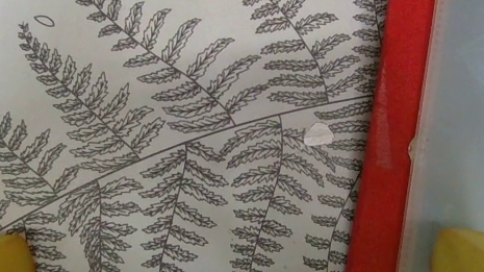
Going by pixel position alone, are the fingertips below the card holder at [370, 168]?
Yes.
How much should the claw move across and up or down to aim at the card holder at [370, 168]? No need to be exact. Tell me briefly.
Approximately 3 centimeters to the right and 1 centimeter up.
